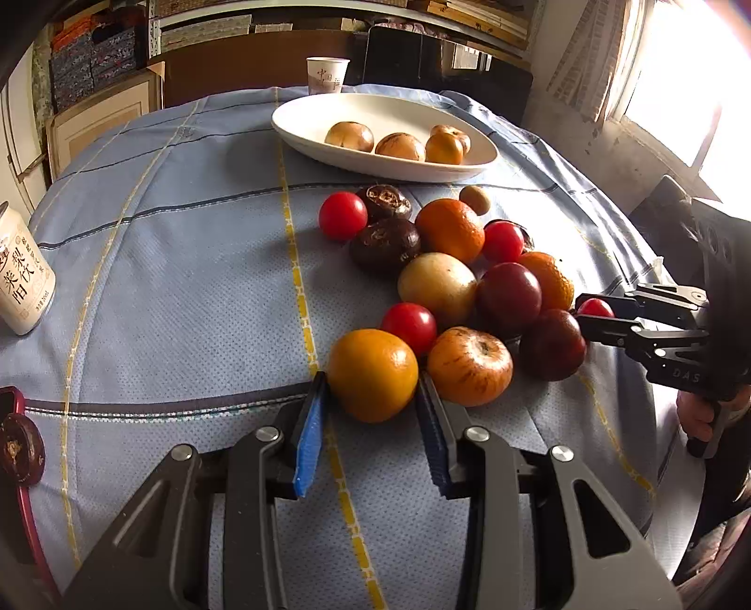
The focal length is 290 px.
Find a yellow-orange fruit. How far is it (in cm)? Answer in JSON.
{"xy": [371, 374], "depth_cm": 10.0}
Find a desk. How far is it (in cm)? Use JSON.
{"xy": [178, 263], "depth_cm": 15.7}
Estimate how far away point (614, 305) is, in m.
0.163
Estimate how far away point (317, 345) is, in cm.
14.1
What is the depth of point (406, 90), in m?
0.510
